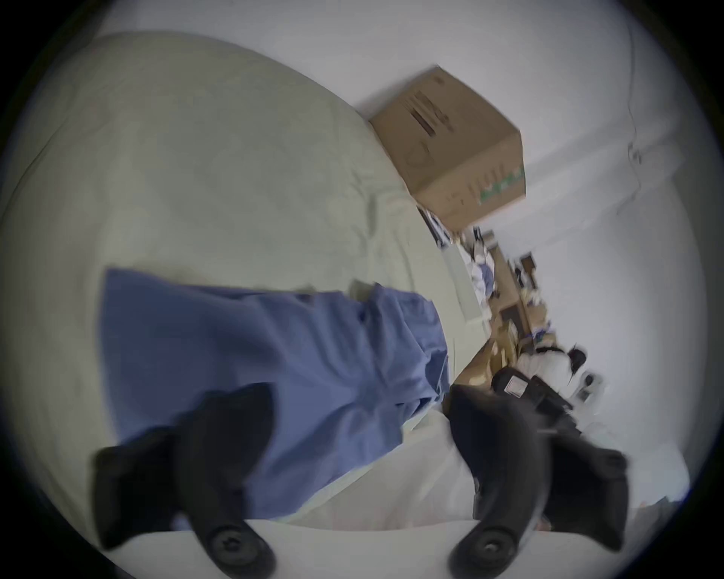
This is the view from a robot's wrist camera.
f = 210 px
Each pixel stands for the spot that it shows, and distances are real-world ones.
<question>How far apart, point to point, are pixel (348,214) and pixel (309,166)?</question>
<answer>Looks like 0.110 m.</answer>
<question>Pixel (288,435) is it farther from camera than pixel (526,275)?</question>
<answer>no</answer>
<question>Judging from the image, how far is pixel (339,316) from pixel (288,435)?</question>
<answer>My estimate is 0.122 m.</answer>
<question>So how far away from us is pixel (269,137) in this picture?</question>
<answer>That's 0.268 m.</answer>
